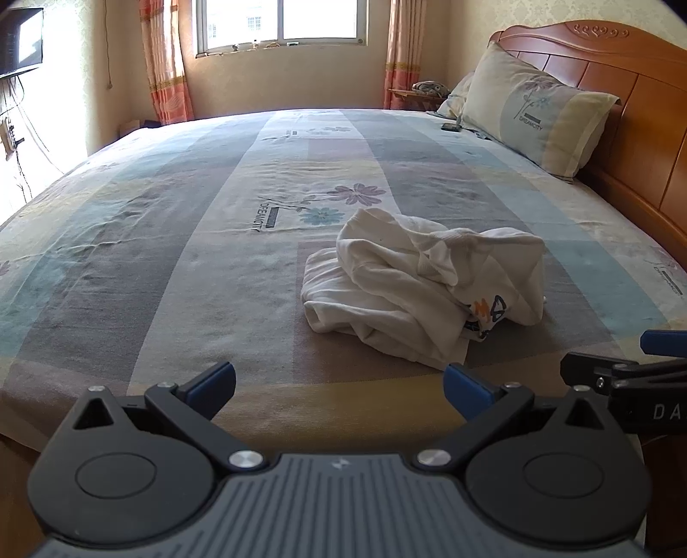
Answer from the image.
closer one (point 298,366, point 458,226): point 298,366
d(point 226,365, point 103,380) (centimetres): 23.8
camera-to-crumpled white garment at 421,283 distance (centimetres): 27.5
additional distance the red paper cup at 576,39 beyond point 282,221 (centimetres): Red paper cup not visible
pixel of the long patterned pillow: 536,112
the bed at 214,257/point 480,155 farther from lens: point 480,155
